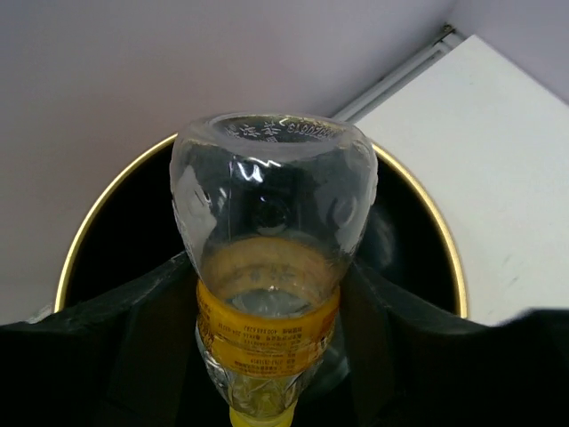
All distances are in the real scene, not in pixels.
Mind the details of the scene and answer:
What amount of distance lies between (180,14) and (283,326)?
24.6 cm

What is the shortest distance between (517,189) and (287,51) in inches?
14.02

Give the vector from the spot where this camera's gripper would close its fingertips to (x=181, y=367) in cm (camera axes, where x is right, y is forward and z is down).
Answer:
(-3.0, -2.9, 3.6)

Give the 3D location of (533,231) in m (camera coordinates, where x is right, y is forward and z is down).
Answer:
(0.323, 0.448, 0.019)

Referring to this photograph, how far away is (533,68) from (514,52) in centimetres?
3.7

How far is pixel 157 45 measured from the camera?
0.857 feet

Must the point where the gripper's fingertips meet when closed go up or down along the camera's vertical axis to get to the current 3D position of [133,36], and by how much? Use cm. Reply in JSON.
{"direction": "up", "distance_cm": 14.3}

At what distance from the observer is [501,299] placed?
1.388 ft

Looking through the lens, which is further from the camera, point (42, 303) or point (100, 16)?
point (42, 303)

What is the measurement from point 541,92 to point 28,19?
0.623 metres

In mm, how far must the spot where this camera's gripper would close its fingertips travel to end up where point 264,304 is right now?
41

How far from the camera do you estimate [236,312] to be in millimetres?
109

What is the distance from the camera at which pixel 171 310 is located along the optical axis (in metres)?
0.108

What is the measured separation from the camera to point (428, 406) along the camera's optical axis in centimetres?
6.2

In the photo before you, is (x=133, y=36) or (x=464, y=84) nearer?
(x=133, y=36)

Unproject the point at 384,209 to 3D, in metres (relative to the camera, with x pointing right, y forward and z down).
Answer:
(0.068, 0.238, -0.005)

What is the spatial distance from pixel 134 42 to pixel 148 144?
10.7 centimetres

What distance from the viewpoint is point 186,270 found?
124 mm

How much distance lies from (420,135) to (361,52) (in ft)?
0.472

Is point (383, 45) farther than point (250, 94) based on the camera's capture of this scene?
Yes

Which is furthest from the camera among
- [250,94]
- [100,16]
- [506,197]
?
[506,197]

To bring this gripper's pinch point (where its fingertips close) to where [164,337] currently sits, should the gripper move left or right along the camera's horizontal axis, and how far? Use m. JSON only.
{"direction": "left", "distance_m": 0.029}

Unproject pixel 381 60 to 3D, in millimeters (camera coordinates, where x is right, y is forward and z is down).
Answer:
(148, 529, -238)

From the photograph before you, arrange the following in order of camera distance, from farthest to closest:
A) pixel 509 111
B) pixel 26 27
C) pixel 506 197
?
pixel 509 111, pixel 506 197, pixel 26 27

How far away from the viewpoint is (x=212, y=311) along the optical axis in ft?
0.368

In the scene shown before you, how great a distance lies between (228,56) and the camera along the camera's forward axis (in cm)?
31.9

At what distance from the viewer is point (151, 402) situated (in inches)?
3.68
